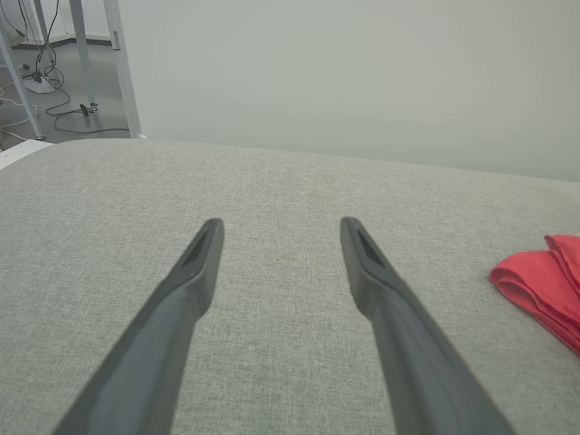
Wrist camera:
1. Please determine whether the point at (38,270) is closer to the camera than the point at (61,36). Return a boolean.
true
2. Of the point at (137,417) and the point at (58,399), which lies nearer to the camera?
the point at (137,417)
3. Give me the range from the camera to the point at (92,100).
52.1 inches
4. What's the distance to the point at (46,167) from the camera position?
12.5 inches
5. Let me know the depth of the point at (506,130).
23.4 inches
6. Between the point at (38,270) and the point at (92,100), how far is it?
58.4 inches
